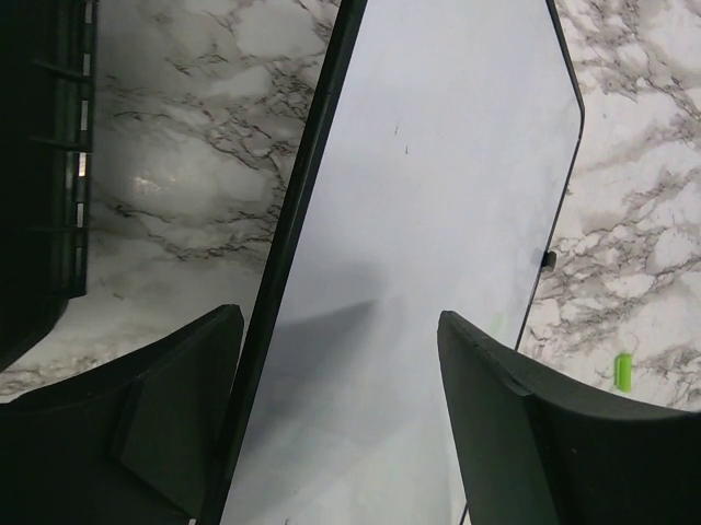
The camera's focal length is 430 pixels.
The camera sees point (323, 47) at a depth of 294 millimeters.
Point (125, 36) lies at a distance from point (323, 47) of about 123 millimeters.
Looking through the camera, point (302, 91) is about 293 millimeters away.
